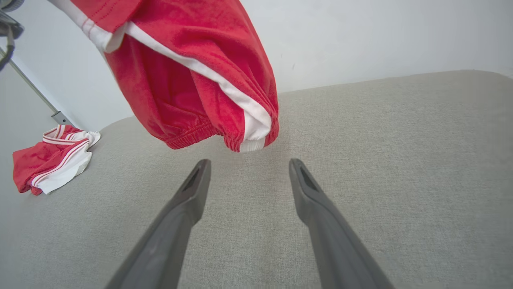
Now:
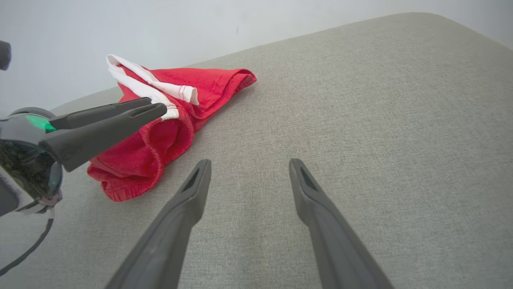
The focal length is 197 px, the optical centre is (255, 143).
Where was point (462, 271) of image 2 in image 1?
out of view
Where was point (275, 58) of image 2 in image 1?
[333, 106]
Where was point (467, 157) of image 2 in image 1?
out of view
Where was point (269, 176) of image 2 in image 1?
hidden
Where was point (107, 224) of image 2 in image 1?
hidden
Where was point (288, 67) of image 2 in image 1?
[348, 118]
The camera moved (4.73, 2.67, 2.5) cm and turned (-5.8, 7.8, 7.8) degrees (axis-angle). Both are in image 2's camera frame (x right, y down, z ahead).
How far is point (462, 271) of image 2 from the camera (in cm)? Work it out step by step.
In image 1: out of view, so can't triangulate
Depth by eye ≈ 12.5 cm
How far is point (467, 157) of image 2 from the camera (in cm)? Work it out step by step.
In image 1: out of view, so can't triangulate
Depth by eye ≈ 16.0 cm
